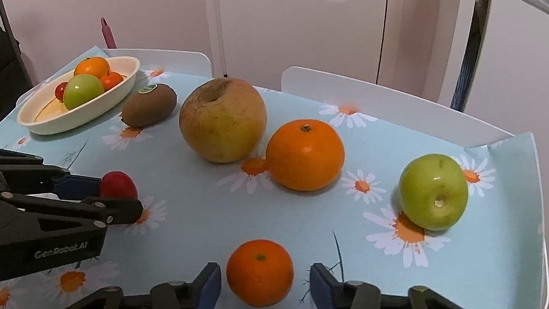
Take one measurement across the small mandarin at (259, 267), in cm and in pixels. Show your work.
Actual span ≈ 3.2 cm
Opposite edges: (259, 239), (259, 307)
Apparent span = 307 - 239 = 68 px
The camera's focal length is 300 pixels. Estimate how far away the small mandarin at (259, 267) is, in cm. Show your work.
Depth = focal length × actual span / apparent span = 300 × 3.2 / 68 = 14.1 cm
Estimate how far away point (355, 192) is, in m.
0.223
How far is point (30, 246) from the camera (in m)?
0.098
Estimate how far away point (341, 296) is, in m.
0.098
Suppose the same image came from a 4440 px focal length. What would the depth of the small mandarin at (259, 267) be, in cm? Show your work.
Depth = focal length × actual span / apparent span = 4440 × 3.2 / 68 = 208.9 cm
